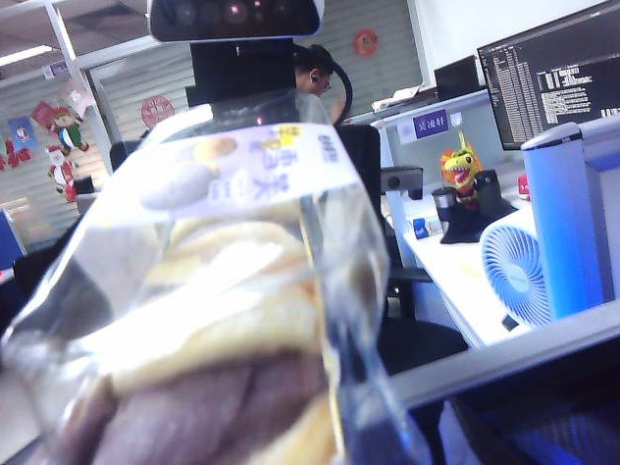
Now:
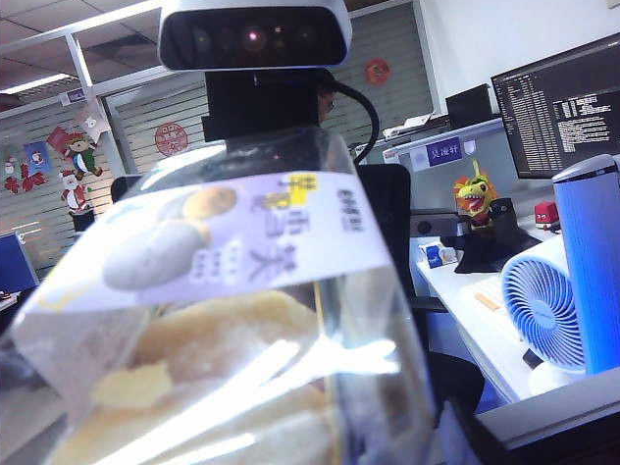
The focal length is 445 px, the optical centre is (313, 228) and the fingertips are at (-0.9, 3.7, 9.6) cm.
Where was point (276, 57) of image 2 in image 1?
[256, 28]
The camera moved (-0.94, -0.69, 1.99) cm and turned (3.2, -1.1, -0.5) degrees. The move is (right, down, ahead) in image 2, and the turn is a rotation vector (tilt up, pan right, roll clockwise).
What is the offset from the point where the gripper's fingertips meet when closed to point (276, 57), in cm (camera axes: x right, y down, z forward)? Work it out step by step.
Match in image 1: (256, 28)
Lens distortion: small
With the camera's turn undone = (256, 28) rotated by (-3.2, 1.1, 0.5) degrees = (267, 57)
Parallax in x = 267 - 276 = -9 px, too small to triangulate
Depth by eye ≈ 17.7 cm
Right of the camera = (x - centre x) * depth / focal length = (276 - 313) * 17.7 / 445 = -1.5 cm
Down from the camera = (y - centre y) * depth / focal length = (57 - 228) * 17.7 / 445 = -6.8 cm
Offset = (right, down, depth) - fingertips = (-1.5, -6.8, 17.7) - (-0.9, 3.7, 9.6) = (-0.6, -10.5, 8.1) cm
Between the fingers? no
